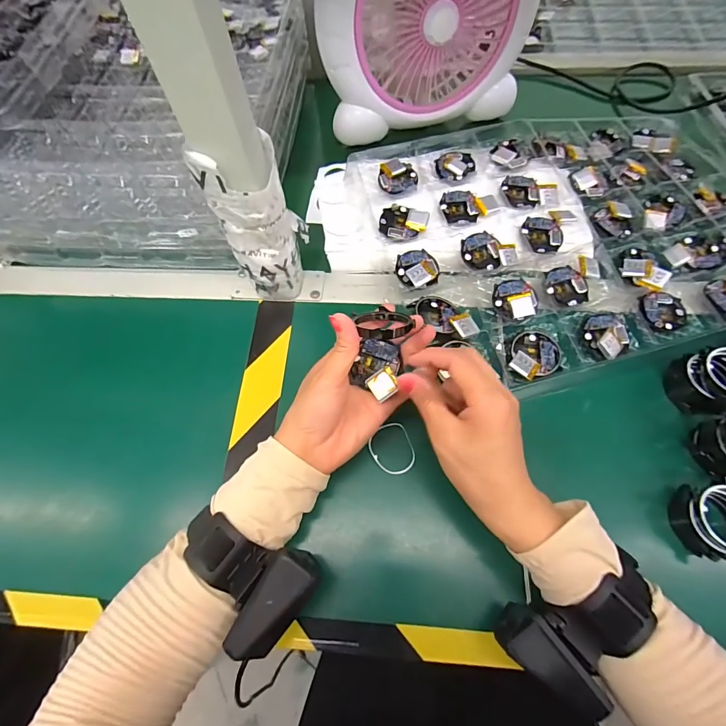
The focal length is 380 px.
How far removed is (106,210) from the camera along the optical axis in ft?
1.256

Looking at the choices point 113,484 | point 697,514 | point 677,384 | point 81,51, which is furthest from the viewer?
point 113,484

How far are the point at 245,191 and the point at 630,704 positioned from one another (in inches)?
16.53

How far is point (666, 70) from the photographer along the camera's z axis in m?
0.564

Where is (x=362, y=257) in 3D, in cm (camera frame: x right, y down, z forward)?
(-0.1, -11.2, 40.6)

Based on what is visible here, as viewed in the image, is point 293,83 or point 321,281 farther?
point 293,83

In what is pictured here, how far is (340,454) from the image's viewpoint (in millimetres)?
284

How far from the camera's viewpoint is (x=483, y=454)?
0.245 meters

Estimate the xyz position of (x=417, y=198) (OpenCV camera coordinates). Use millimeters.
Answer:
(58, -176, 411)

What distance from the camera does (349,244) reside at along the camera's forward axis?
407 millimetres

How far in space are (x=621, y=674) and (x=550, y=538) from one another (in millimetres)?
87

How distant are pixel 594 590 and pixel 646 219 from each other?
14.89 inches

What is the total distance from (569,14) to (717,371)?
0.667 m

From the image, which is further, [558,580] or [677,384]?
[677,384]

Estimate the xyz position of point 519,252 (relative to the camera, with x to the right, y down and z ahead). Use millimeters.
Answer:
(158, -112, 390)

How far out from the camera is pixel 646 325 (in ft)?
1.197

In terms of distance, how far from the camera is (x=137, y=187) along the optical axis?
0.402 meters

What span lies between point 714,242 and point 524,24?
32.9 centimetres

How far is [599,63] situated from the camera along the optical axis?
58.1 centimetres

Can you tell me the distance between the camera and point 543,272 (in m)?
0.380

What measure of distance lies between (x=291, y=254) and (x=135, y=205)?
177mm

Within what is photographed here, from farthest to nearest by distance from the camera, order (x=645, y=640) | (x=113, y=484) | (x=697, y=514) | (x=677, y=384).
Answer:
1. (x=113, y=484)
2. (x=677, y=384)
3. (x=697, y=514)
4. (x=645, y=640)

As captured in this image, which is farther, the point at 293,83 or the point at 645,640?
the point at 293,83
